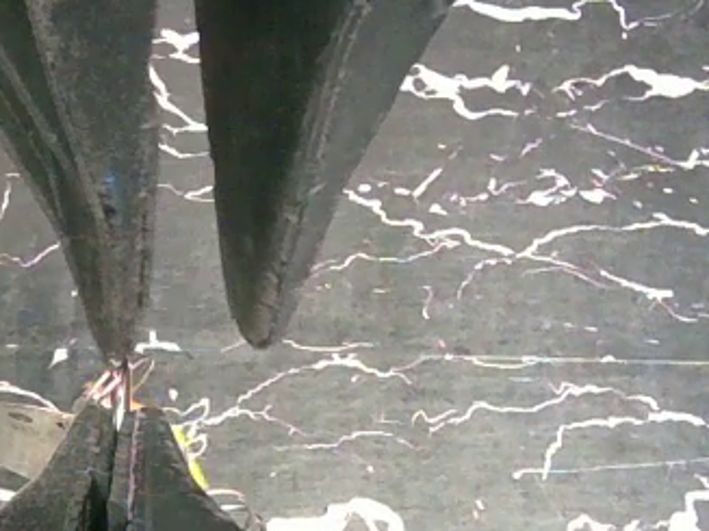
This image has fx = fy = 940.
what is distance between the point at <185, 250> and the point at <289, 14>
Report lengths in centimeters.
22.0
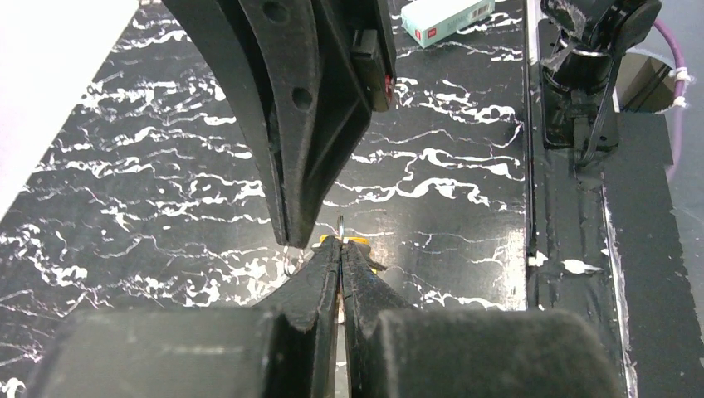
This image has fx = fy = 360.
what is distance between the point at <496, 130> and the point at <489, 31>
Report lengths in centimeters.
16.6
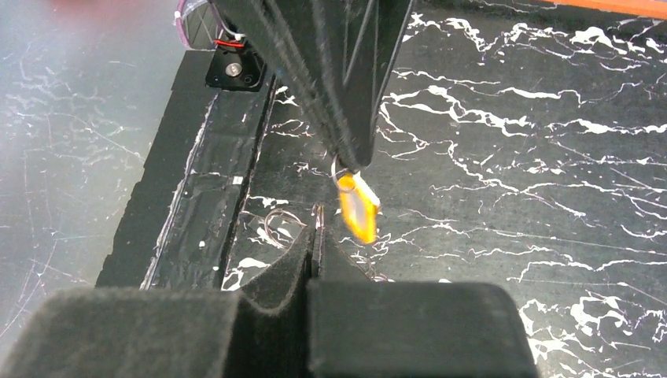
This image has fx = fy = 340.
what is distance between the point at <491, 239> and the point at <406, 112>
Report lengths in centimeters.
16.0
